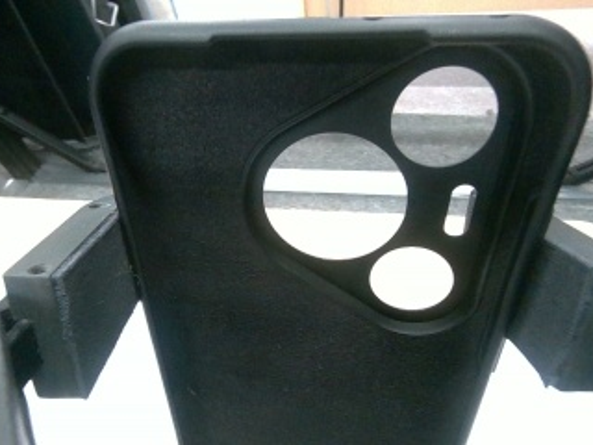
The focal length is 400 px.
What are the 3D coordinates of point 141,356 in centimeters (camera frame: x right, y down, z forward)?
(-10.5, 9.1, 26.6)

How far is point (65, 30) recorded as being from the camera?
3.785ft

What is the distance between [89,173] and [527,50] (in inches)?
59.95

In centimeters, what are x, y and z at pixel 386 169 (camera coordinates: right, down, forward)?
(28.0, -16.6, 128.4)

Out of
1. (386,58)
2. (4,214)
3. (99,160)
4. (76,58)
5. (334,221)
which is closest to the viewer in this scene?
(386,58)

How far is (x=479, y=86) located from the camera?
1.513 m

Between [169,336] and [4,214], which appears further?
[4,214]

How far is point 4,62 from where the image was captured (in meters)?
1.120

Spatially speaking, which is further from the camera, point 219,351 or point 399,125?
point 399,125

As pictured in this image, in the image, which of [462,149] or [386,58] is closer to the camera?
[386,58]

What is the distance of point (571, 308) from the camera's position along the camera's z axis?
7.2 cm

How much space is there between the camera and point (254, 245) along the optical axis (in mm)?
82

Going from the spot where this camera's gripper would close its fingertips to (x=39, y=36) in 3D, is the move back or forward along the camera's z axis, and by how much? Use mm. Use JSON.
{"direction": "forward", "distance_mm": 1006}

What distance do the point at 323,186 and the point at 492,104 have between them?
2.282 feet

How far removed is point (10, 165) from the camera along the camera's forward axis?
1.335 meters

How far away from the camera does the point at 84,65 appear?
1.252m

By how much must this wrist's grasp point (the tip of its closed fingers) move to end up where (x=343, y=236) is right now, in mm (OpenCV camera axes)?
(36, 5, 223)

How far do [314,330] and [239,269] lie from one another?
0.022 metres

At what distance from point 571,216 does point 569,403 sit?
1154mm

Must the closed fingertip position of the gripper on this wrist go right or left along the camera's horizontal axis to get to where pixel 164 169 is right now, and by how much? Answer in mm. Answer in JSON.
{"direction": "left", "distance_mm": 27}

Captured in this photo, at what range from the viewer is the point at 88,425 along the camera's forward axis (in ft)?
0.791

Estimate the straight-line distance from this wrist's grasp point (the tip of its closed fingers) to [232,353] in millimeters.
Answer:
35

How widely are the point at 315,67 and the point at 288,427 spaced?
0.087m

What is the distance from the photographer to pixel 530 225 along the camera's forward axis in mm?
75

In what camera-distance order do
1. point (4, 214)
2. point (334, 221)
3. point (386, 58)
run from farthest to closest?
1. point (4, 214)
2. point (334, 221)
3. point (386, 58)

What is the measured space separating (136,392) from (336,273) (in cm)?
22.3

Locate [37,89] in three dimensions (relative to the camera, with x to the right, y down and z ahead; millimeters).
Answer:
(-804, -412, 1199)
